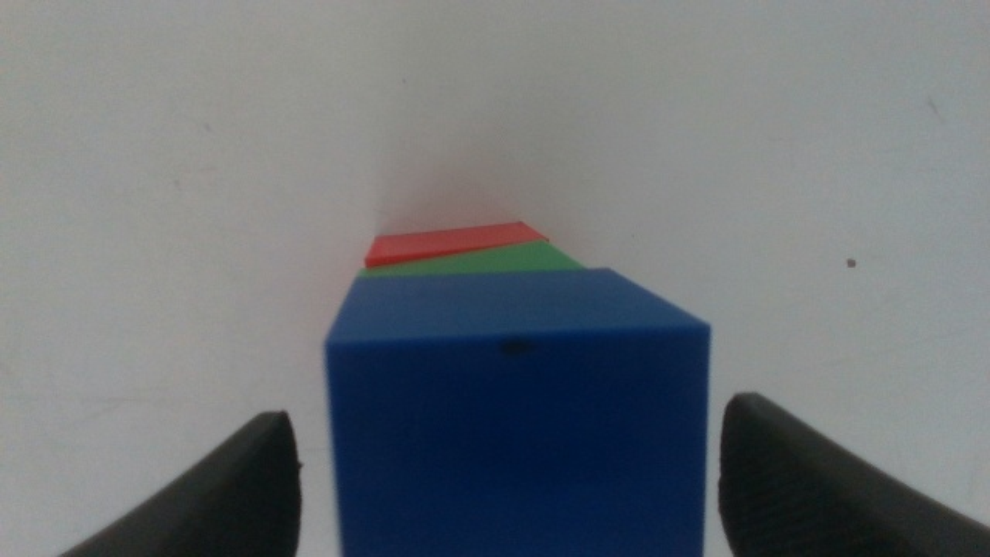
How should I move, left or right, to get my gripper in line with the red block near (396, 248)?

left

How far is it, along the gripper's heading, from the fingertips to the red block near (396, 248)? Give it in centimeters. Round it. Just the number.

11

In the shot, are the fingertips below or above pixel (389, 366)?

Below.

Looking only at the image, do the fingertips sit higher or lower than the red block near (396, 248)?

Lower.

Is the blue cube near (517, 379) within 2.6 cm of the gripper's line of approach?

Yep.

